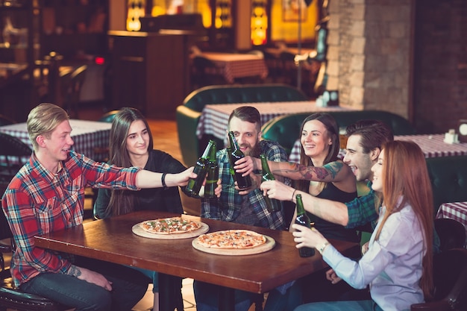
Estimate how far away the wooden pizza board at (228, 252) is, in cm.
310.2
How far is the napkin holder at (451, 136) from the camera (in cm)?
575.0
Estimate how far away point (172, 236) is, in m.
3.36
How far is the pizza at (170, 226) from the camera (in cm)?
346.3
